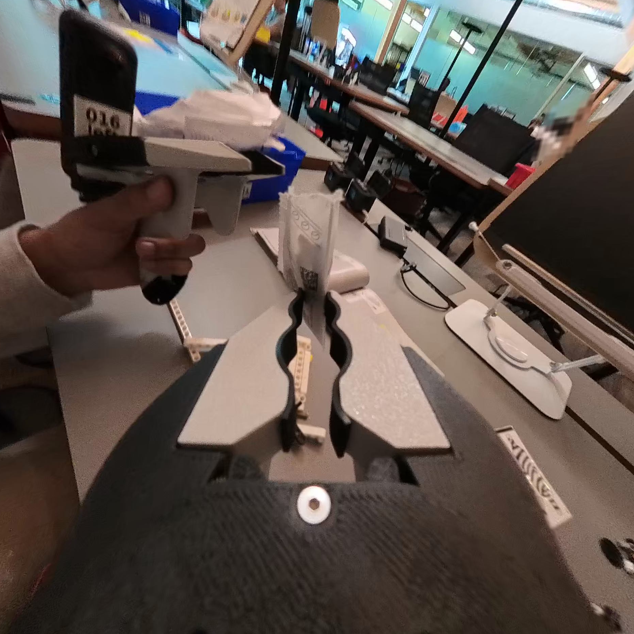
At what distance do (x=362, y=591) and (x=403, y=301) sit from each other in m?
0.49

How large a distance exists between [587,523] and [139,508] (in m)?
0.48

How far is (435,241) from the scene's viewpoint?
2706mm

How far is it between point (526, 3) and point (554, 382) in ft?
26.07

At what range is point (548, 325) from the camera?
77.44 inches

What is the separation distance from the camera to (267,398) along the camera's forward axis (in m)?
0.07

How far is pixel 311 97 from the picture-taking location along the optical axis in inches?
127.53

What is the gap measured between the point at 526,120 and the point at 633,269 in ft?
20.55

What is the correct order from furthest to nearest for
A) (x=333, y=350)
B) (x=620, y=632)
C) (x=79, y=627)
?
1. (x=620, y=632)
2. (x=333, y=350)
3. (x=79, y=627)

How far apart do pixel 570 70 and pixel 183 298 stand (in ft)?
23.85

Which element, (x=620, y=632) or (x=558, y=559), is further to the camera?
(x=620, y=632)

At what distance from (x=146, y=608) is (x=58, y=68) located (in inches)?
37.86

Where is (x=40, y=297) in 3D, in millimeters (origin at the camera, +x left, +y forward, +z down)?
(216, 212, -16)

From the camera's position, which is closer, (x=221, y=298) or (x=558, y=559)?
(x=558, y=559)

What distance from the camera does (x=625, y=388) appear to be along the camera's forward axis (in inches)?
79.30

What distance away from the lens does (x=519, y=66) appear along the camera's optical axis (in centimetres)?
479.7

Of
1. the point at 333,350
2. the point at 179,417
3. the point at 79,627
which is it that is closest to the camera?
the point at 79,627

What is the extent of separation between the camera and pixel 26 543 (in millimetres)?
223

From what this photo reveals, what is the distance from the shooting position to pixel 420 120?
3.55 metres

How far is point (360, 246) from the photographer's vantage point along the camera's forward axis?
58.4cm

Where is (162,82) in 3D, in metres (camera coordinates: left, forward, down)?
(0.446, 0.782, -0.676)

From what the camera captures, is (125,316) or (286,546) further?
(125,316)

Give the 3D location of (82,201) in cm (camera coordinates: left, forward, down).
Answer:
(20.2, 23.4, -10.0)
